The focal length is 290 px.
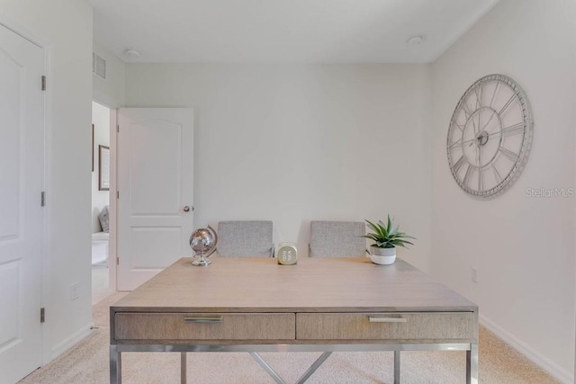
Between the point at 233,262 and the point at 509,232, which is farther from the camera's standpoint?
the point at 509,232

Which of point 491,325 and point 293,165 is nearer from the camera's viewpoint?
point 491,325

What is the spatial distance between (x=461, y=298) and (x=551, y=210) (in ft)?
4.12

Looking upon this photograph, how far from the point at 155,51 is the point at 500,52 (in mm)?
3197

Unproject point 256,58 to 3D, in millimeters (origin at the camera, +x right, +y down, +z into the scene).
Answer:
(-343, -1470, 3209)

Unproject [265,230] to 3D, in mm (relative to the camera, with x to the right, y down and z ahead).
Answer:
(-245, 430, 3232)

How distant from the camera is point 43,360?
1.93 meters

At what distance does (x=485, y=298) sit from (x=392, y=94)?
2.24 metres

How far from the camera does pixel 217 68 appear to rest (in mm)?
3332

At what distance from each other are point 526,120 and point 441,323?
1.74 meters

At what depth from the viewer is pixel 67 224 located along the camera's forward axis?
214 cm

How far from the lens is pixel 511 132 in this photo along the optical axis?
2164mm

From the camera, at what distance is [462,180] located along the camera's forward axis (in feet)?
9.02

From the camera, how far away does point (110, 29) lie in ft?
8.71

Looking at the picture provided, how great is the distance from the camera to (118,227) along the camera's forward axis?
3266 millimetres

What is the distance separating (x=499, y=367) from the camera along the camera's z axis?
1.92 m

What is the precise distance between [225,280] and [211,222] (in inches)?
81.2

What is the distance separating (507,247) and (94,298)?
3.94m

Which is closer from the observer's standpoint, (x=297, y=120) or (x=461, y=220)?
(x=461, y=220)

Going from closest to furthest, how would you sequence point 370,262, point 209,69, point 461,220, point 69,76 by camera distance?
1. point 370,262
2. point 69,76
3. point 461,220
4. point 209,69

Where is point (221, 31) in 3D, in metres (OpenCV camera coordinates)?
(-0.61, -1.48, 2.67)

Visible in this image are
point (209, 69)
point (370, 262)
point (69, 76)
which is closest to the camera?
point (370, 262)

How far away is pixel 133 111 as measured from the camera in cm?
323
